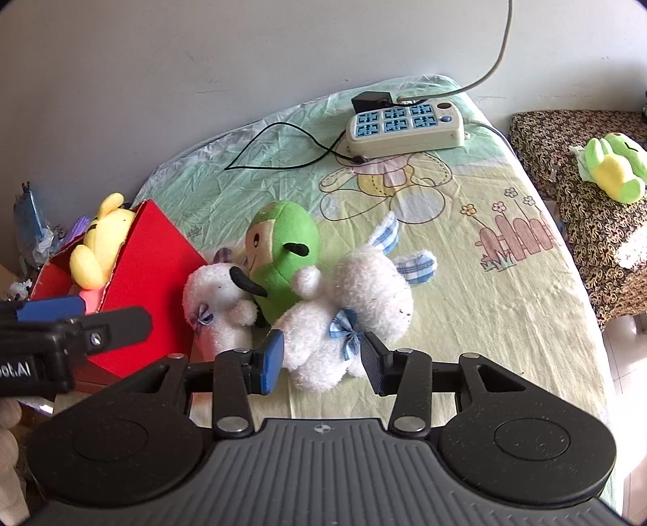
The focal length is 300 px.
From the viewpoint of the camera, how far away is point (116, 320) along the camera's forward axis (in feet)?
0.377

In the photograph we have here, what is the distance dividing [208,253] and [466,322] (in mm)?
340

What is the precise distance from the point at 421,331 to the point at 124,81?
31.28 inches

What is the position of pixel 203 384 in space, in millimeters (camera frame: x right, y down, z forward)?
(-39, 39, 86)

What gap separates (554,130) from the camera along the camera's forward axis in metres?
0.499

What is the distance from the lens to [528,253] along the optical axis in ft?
0.817

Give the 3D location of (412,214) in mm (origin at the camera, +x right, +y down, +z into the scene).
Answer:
(100, -55, 328)

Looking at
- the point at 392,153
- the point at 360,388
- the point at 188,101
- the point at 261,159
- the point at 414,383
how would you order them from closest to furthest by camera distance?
the point at 414,383 < the point at 360,388 < the point at 392,153 < the point at 261,159 < the point at 188,101

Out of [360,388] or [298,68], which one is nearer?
[360,388]

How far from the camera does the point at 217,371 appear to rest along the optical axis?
81 mm

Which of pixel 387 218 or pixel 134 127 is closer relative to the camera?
pixel 387 218

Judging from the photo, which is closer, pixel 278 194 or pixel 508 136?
pixel 278 194

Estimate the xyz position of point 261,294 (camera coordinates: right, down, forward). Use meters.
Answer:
(-0.053, 0.026, 0.252)

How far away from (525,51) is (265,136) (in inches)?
24.63

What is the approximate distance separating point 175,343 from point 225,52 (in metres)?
0.568

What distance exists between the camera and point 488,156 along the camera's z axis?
341 mm

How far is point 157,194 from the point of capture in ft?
1.982

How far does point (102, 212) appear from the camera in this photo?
24.0 cm

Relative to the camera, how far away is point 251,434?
5.4cm

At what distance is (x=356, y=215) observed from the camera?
35.7cm

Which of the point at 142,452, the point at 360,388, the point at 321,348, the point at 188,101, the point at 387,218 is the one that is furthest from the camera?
the point at 188,101

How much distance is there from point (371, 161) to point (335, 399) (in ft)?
1.038
